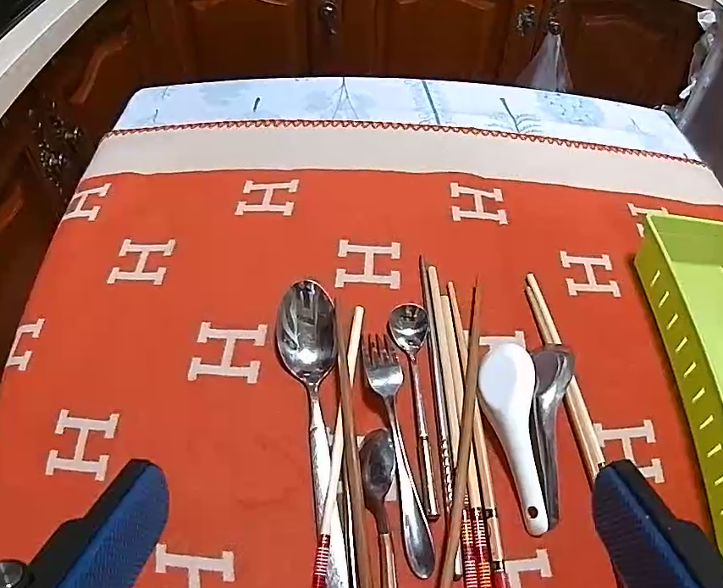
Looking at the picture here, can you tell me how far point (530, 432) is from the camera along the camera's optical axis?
0.926 ft

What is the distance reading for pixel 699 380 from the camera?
0.958 feet

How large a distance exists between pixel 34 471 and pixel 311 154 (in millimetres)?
345

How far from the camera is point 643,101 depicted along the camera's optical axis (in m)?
0.960

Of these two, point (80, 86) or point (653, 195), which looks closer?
point (653, 195)

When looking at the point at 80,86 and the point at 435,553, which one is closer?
the point at 435,553

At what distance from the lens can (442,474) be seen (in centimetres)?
28.5

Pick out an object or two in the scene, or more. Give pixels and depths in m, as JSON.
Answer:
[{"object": "orange cloth", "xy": [176, 389], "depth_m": 0.314}, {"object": "white ceramic soup spoon", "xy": [509, 414], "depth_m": 0.285}, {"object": "large metal spoon", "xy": [307, 339], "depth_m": 0.320}, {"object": "small spoon", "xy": [408, 327], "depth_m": 0.339}, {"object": "fork", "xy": [383, 378], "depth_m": 0.305}]

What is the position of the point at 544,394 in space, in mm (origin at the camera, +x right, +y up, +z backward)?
(108, -59, -290)

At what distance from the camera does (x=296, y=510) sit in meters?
0.271

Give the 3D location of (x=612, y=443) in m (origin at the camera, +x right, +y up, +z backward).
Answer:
(0.162, -0.095, -0.298)

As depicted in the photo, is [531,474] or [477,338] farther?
[477,338]

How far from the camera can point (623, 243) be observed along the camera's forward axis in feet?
1.339

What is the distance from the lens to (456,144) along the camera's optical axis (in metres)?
0.478

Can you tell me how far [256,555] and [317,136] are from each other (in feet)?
1.202

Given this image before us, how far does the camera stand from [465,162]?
46.2 cm

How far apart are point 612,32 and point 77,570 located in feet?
3.598

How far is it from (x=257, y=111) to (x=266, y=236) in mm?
192
